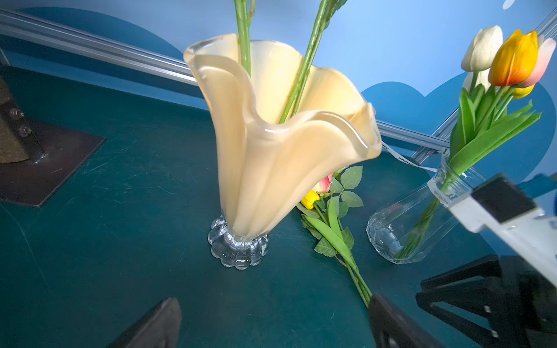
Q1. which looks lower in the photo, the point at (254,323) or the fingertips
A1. the point at (254,323)

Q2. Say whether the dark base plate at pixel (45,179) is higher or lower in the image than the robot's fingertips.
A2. higher

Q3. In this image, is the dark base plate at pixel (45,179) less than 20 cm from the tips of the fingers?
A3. no

